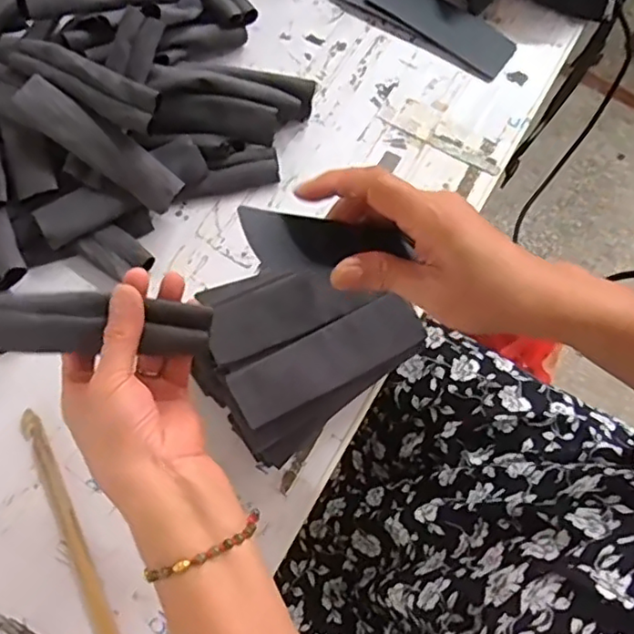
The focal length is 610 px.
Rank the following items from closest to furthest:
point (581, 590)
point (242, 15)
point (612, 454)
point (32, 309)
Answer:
point (581, 590) < point (32, 309) < point (612, 454) < point (242, 15)

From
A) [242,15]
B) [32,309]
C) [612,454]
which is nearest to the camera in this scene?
[32,309]

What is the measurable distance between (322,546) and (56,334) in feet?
1.134

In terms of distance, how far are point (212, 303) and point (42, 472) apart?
19.6 centimetres

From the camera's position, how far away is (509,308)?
1.129 ft

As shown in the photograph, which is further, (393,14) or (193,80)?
(393,14)

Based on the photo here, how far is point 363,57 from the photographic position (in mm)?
614

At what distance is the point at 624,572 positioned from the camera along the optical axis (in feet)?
0.916

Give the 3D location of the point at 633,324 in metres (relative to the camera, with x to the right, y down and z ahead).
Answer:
(0.177, 0.005, 0.348)

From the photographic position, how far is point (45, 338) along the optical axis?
0.359 m

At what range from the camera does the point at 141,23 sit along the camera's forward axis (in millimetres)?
526

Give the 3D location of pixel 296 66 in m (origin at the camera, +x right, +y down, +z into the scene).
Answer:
(-0.020, -0.243, 0.609)

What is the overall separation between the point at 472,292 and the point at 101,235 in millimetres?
343

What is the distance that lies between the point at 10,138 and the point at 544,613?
541mm

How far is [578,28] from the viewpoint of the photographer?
2.074 feet

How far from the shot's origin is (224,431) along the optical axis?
487 millimetres

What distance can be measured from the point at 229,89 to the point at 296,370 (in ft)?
0.853

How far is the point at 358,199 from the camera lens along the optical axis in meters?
0.340

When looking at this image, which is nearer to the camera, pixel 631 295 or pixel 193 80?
pixel 631 295

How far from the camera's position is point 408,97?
0.606 m

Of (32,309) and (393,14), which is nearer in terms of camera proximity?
(32,309)

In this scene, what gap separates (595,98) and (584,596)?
1.477 meters

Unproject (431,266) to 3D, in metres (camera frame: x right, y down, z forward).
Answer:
(0.063, -0.027, 0.342)
